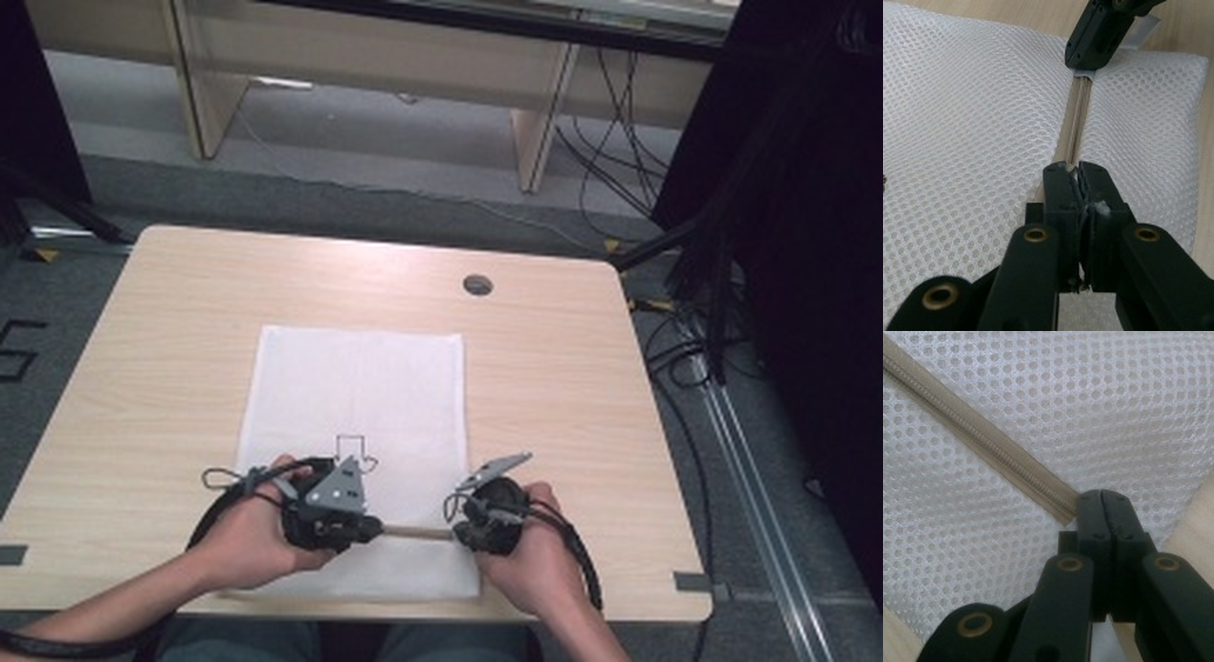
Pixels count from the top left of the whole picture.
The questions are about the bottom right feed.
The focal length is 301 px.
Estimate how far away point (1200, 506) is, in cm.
11.6
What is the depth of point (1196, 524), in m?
0.12
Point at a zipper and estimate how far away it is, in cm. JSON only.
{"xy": [981, 435], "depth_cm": 10.6}
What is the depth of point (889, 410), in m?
0.10
